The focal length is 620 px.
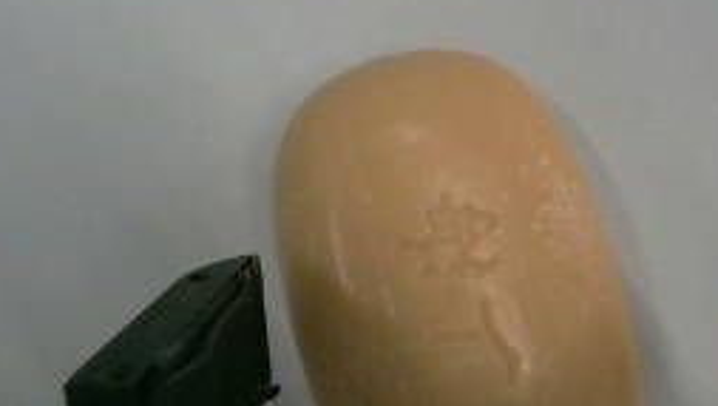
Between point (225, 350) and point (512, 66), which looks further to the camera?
point (512, 66)

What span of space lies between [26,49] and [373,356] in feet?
0.332

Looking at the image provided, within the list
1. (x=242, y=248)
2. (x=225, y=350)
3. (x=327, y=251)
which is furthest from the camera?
(x=242, y=248)

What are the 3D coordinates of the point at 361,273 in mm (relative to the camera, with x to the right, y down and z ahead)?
(1, 12, 102)

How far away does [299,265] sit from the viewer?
10.7cm

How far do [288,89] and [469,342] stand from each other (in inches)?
2.73

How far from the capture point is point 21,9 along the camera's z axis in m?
0.145

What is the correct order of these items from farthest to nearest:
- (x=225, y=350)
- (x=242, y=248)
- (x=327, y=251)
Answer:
(x=242, y=248), (x=327, y=251), (x=225, y=350)

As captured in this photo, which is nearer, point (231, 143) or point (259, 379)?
point (259, 379)

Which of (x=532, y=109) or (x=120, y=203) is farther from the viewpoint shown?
(x=120, y=203)

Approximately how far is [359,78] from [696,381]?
0.091 m

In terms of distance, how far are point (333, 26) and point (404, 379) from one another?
0.079 meters

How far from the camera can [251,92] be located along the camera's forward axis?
0.137 metres

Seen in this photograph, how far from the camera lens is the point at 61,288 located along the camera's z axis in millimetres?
134

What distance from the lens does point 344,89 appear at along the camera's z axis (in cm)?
11.5

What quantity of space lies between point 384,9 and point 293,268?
6.3 centimetres

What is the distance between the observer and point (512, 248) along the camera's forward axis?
0.324 feet

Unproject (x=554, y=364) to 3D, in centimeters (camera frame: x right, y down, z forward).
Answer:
(3.2, 2.6, 9.5)

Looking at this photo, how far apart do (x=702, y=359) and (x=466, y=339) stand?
5.9cm

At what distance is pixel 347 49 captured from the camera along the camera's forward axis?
13.7cm

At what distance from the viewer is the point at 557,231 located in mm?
100

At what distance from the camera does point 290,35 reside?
0.139 m

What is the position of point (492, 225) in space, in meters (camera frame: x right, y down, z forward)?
(0.022, 0.004, 0.100)
